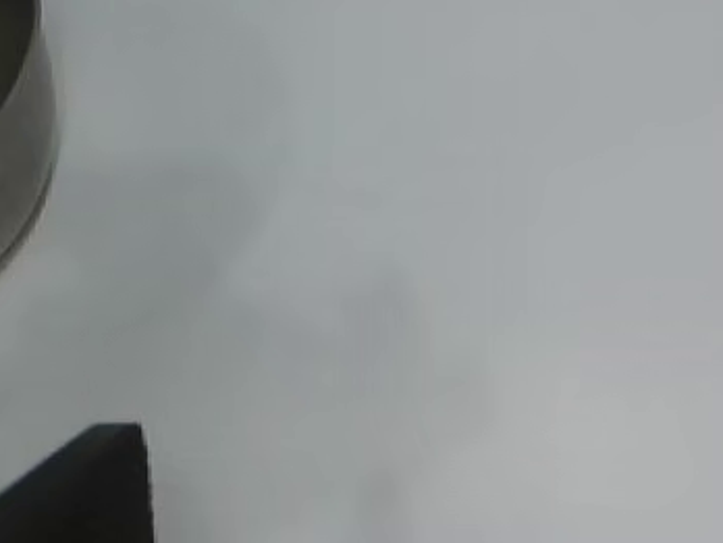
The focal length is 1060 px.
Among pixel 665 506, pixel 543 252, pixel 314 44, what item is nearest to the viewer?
pixel 665 506

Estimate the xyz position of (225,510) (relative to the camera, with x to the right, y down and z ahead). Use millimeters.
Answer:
(-44, 77, 356)

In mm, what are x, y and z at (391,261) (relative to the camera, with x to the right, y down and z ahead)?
(12, -4, 411)

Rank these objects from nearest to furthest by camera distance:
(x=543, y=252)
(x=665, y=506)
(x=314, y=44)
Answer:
(x=665, y=506) → (x=543, y=252) → (x=314, y=44)

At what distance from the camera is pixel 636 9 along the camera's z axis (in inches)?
18.98

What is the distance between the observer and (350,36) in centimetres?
49.1

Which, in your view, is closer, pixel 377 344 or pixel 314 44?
pixel 377 344

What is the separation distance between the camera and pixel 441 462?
0.358 m

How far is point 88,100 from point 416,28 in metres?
0.150

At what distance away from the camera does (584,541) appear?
33.6 cm

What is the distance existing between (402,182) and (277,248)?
5.8 cm

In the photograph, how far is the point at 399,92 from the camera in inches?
18.34

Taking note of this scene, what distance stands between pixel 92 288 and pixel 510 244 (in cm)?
16.0

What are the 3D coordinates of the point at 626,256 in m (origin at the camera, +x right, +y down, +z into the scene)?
(0.101, -0.005, 0.401)

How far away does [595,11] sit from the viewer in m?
0.484

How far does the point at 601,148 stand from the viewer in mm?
435

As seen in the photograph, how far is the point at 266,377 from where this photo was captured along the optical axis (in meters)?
0.385

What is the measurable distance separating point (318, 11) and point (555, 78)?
0.393 ft

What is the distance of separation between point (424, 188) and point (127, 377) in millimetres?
136

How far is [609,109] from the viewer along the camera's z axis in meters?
0.447

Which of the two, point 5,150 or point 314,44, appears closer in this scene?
point 5,150

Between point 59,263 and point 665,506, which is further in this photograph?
point 59,263
